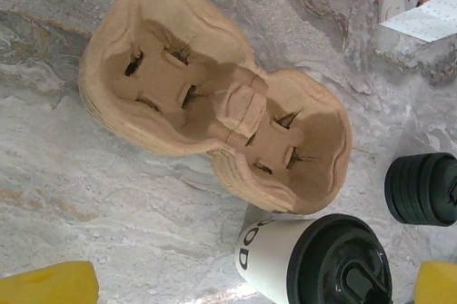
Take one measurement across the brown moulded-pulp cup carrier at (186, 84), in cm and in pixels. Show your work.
Actual size ≈ 21.2 cm
Opposite edges: (99, 24), (338, 190)
Size in the image = sqrt((338 - 99)^2 + (190 - 24)^2) = 291 px
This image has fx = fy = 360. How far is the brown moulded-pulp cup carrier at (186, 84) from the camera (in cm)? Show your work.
Distance = focal length * actual size / size in the image = 360 * 21.2 / 291 = 26.2 cm
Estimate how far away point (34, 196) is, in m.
0.258
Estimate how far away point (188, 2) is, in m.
0.244
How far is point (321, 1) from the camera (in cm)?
42.2
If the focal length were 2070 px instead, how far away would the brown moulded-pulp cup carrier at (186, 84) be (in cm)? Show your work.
Distance = focal length * actual size / size in the image = 2070 * 21.2 / 291 = 150.8 cm
